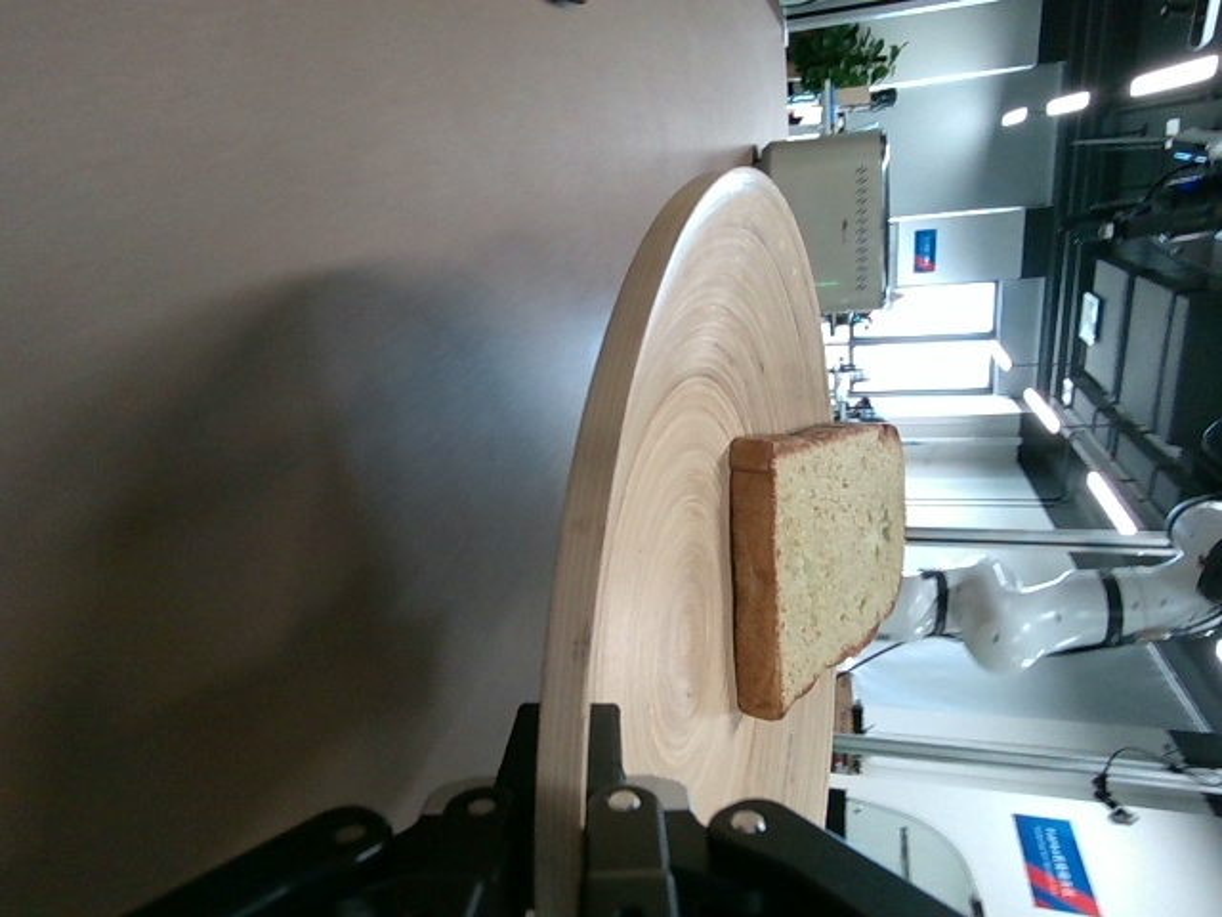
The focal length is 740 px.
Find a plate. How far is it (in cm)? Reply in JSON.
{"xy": [650, 574], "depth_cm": 23.2}
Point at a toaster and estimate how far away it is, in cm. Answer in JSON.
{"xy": [835, 220], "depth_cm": 99.7}
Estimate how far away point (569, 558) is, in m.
0.127
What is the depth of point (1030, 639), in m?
1.037
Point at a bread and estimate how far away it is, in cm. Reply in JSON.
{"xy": [821, 554], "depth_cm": 32.8}
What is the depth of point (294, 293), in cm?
17.9
